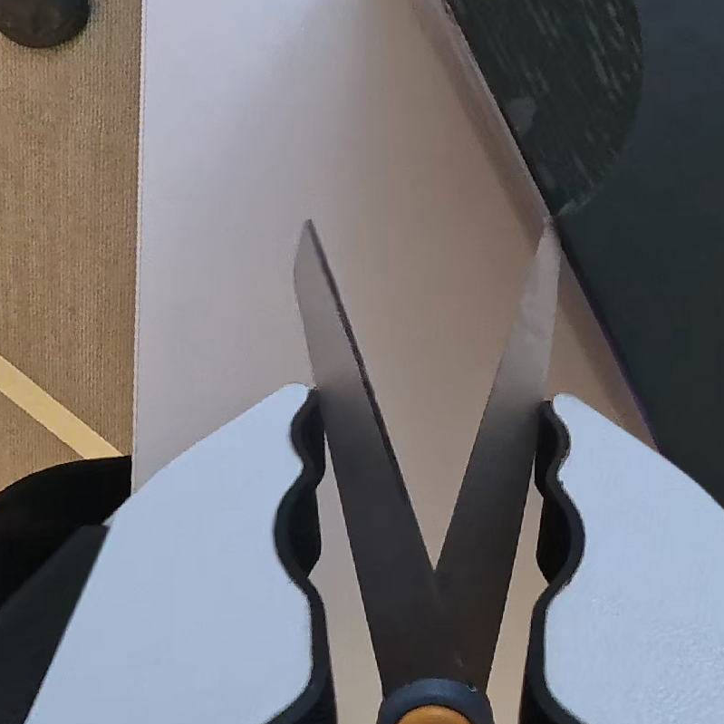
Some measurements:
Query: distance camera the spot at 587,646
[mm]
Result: 72 mm.
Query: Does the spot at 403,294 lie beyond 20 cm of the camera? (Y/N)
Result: Y.
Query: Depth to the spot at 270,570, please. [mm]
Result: 84 mm.
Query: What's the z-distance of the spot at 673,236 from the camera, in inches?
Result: 4.5 in.
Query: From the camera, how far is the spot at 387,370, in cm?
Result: 34.2 cm.
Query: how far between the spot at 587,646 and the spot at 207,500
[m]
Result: 0.052 m.
